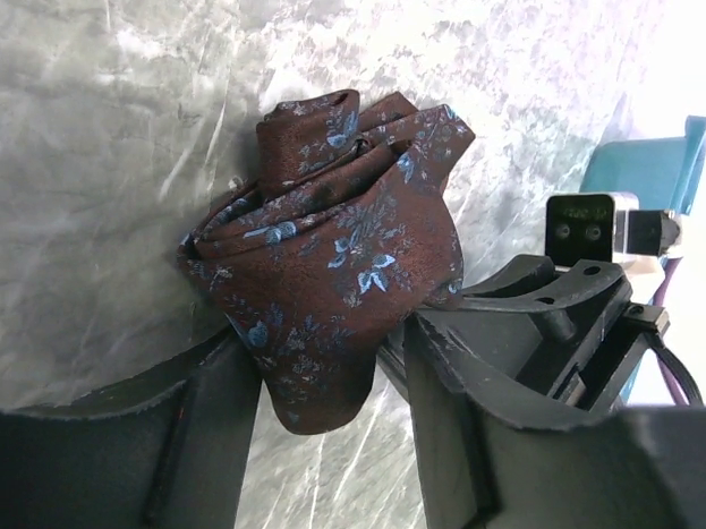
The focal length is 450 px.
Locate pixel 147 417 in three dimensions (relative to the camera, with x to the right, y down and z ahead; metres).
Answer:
(-0.030, 0.022, 0.064)

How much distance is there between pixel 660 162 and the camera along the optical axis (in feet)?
1.304

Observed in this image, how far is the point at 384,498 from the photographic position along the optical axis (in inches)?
10.74

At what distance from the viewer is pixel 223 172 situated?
0.419ft

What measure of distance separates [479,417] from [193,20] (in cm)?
11.1

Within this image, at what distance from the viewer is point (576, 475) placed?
0.127ft

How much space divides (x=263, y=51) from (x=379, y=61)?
0.054 meters

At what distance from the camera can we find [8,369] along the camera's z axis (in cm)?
9.8

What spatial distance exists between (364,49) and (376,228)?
0.076 metres

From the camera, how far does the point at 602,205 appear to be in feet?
0.757

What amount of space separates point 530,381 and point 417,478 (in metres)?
0.091

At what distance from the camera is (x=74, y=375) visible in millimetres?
110

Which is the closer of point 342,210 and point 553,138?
point 342,210

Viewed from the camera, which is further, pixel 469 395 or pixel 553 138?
pixel 553 138

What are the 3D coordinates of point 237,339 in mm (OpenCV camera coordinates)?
(-30, 19, 114)

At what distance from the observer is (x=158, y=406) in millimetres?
70
